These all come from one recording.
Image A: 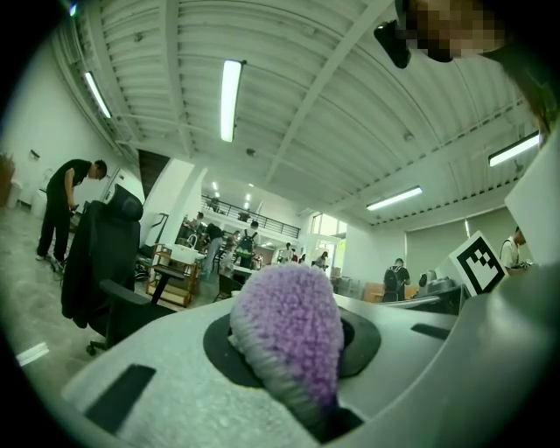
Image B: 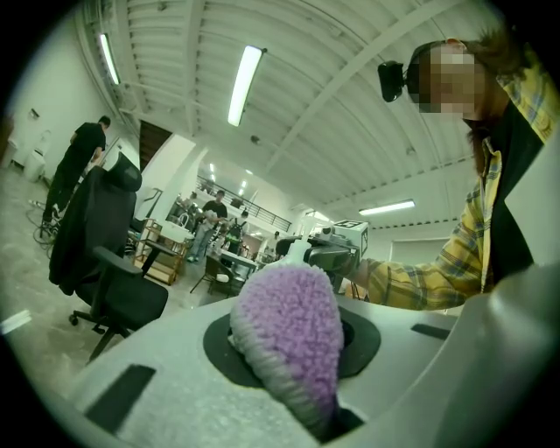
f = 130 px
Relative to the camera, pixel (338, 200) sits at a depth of 3.39 meters.
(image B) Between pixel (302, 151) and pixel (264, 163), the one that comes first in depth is pixel (302, 151).
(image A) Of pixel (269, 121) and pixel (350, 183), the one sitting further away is pixel (350, 183).
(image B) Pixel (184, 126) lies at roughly 2.21 meters from the camera.
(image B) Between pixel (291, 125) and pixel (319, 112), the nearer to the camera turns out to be pixel (319, 112).
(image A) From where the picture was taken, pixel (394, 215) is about 3.32 meters away.
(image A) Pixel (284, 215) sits 5.60 meters from the camera.
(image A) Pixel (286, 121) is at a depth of 1.69 meters.
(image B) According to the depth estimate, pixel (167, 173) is 2.55 meters from the camera.
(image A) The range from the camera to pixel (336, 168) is 2.41 meters.
